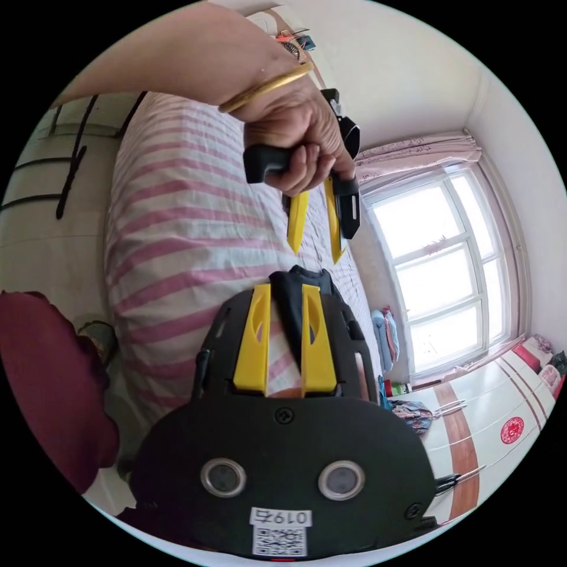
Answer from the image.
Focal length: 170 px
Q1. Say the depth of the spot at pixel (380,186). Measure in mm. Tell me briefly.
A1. Looking through the camera, the spot at pixel (380,186) is about 2376 mm away.

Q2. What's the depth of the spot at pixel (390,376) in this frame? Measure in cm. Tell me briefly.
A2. From the viewpoint of this photo, the spot at pixel (390,376) is 260.7 cm away.

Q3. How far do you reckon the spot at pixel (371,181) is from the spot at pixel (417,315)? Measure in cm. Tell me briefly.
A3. Straight-line distance, the spot at pixel (371,181) to the spot at pixel (417,315): 263.3 cm.

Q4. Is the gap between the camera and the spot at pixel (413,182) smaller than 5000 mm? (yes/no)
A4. Yes

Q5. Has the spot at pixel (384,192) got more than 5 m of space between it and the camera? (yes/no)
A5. No

